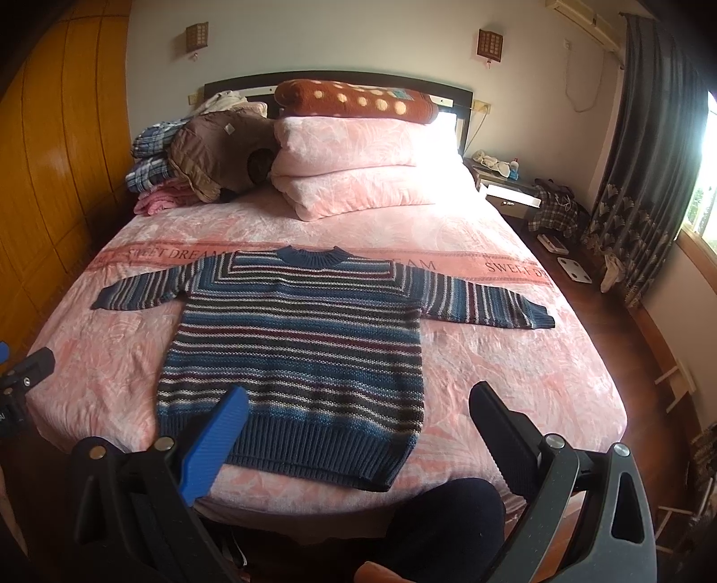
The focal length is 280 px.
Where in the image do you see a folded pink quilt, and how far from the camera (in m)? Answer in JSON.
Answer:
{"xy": [359, 165], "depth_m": 0.855}

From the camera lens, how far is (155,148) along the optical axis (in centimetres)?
80.2

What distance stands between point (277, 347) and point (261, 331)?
0.184 feet

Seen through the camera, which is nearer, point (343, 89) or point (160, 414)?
point (160, 414)

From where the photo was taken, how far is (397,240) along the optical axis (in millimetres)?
847

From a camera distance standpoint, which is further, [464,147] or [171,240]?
[464,147]

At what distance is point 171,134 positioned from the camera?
31.31 inches

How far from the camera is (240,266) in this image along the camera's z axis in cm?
67.9

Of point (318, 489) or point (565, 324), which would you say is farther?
point (565, 324)

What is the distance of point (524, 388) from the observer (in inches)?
19.17

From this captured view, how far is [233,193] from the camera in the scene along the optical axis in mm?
980

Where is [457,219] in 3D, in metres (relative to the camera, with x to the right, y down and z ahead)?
(0.394, -0.346, 1.014)

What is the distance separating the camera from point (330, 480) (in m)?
0.341

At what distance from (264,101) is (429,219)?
154.7 cm

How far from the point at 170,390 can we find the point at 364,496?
0.389 m

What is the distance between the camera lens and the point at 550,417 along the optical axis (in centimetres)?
43.3

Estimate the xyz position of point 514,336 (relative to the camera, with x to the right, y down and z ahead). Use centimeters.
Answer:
(38.1, 7.2, 59.4)

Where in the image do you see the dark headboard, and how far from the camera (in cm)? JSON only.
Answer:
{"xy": [451, 92], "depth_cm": 148.0}

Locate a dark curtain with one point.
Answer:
(641,180)

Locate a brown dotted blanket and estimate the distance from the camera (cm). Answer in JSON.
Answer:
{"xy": [354, 101], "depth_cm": 72.2}

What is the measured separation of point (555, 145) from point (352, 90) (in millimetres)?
2161
